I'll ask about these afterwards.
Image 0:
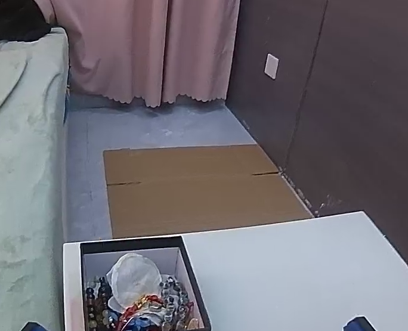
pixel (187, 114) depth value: 74.2 inches
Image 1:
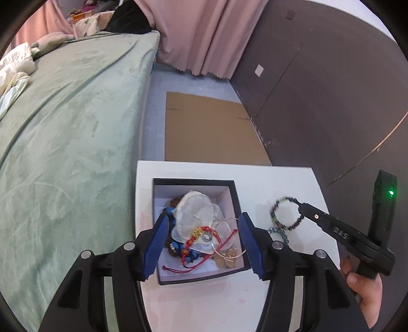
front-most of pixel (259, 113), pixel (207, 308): pixel (207, 308)
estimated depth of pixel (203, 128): 39.5 inches
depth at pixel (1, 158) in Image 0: 22.4 inches
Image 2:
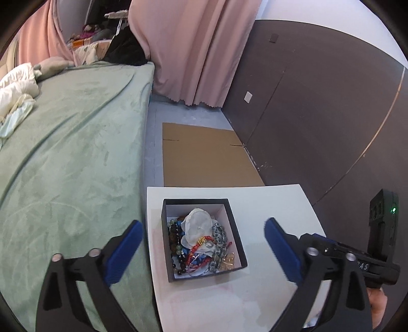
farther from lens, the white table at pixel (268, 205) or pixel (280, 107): pixel (280, 107)
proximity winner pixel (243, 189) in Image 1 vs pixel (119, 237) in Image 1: pixel (119, 237) in Image 1
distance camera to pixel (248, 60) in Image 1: 45.3 inches
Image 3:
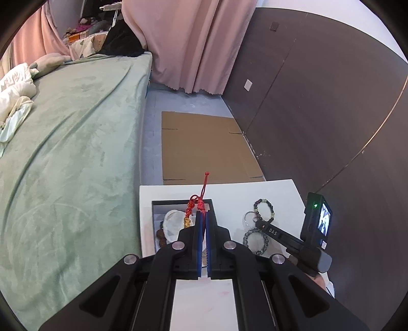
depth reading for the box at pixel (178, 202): 10.2 inches
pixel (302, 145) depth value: 29.7 inches
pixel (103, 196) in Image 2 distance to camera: 9.8 inches
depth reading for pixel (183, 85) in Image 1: 48.3 inches
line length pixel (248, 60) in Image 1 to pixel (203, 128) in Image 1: 34.8 inches
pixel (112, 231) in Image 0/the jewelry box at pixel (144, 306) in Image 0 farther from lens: pixel (112, 231) in Image 0
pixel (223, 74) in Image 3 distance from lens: 53.5 inches
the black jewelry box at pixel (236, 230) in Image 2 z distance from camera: 8.7 inches
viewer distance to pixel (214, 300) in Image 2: 7.4 inches
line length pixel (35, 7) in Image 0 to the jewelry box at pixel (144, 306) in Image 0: 54.8 inches
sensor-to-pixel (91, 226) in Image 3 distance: 9.2 inches
